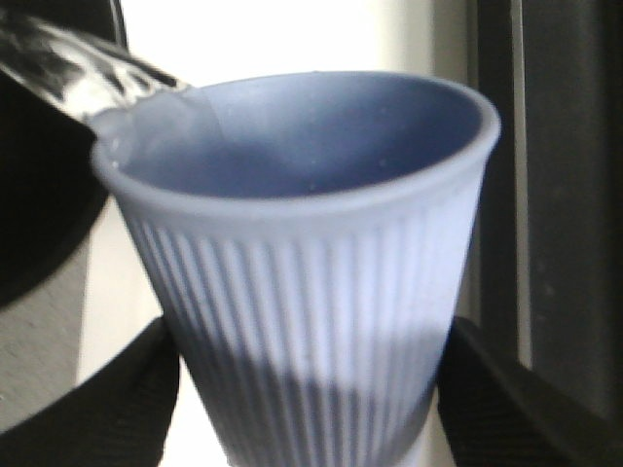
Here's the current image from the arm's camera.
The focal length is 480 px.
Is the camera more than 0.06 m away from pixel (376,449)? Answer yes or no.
yes

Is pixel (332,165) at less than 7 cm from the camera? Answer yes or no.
no

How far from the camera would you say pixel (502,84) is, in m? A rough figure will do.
~0.27 m

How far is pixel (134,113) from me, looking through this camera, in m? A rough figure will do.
~0.10 m

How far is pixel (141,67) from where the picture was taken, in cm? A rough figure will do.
~16 cm

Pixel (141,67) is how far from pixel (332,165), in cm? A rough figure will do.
~8 cm

